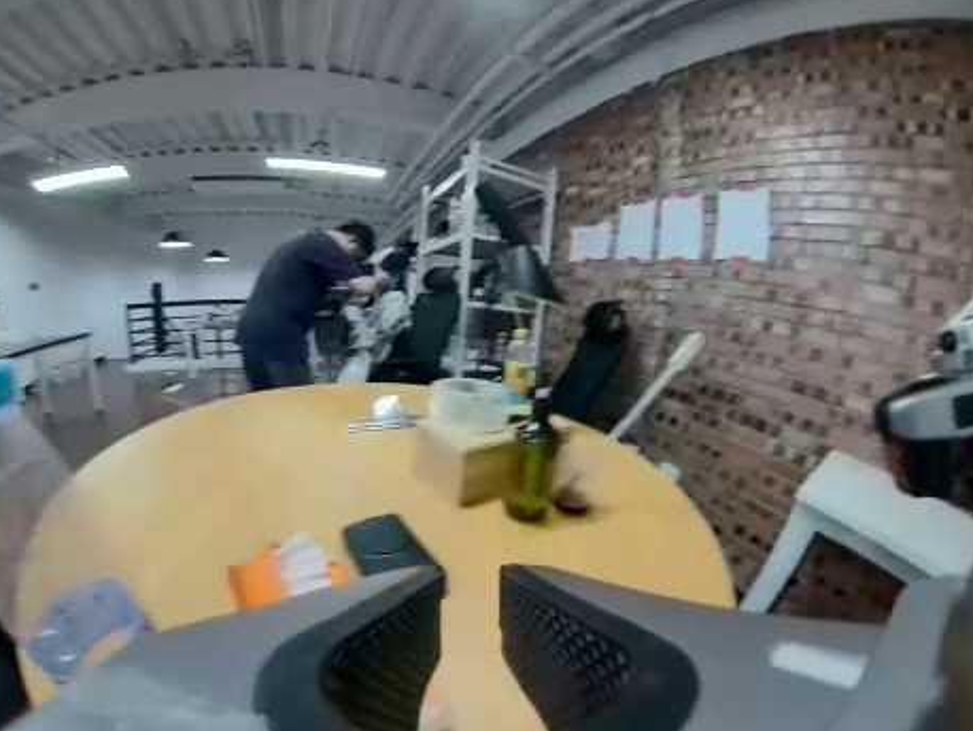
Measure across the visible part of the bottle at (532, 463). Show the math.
Actual size ≈ 16.3 cm
Edges: (523, 518), (545, 388)
Size in pixels = √((545 - 523)² + (518 - 388)²) = 132 px
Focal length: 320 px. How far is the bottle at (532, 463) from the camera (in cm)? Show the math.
Distance from the camera = focal length · actual size / size in pixels = 320 · 16.3 / 132 = 39.5 cm
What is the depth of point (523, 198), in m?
2.18
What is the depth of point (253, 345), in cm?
136.8
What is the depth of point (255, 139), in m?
2.91
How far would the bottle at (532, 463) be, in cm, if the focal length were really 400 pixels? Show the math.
Distance from the camera = focal length · actual size / size in pixels = 400 · 16.3 / 132 = 49.4 cm
